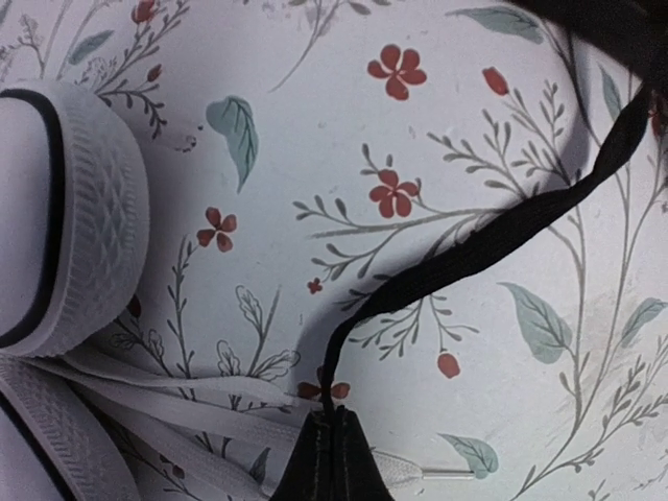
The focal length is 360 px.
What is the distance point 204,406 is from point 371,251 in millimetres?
69

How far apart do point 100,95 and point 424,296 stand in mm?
125

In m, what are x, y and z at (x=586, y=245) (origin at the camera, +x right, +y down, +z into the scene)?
(0.076, 0.000, 0.088)

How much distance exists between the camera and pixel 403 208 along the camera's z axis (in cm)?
9.2

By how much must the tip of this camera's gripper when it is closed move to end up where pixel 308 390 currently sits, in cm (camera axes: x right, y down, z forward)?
(-0.7, -1.0, 0.2)

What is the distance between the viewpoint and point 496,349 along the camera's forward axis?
9.1 cm

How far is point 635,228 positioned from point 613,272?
0.02m

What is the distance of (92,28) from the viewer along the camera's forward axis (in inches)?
3.91

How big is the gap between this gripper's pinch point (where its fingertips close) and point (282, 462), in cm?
2.3

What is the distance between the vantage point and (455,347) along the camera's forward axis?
0.302ft

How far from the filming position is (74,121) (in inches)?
2.40

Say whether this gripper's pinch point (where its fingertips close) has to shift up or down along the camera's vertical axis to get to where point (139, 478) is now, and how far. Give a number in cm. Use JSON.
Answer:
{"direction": "down", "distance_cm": 3.7}

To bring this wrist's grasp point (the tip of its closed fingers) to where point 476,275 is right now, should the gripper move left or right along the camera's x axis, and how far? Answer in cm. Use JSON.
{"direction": "right", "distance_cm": 3.9}

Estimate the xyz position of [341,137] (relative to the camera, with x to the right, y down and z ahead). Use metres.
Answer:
(0.003, -0.029, 0.093)

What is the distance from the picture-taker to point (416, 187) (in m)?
0.09

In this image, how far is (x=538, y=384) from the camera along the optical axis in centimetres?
9.0

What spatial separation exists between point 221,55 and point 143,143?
3.7cm

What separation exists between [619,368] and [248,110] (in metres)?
0.14

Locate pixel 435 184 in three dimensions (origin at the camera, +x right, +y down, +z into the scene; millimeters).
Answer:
(28, -16, 91)

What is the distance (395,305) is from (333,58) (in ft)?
0.23

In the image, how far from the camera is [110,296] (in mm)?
71

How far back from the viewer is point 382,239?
93 millimetres
